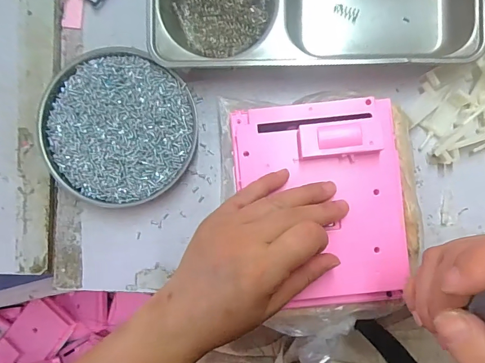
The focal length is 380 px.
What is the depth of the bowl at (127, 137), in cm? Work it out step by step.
Opposite edges: (117, 47), (117, 207)
Actual size ≈ 14.2 cm
Size in pixels = 207 − 47 = 160 px
Depth = focal length × actual size / size in pixels = 380 × 14.2 / 160 = 33.7 cm
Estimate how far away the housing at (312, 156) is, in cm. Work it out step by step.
Opposite edges: (311, 103), (332, 304)
Actual size ≈ 15.4 cm
Size in pixels = √((332 − 311)² + (304 − 103)²) = 202 px
Depth = focal length × actual size / size in pixels = 380 × 15.4 / 202 = 29.0 cm
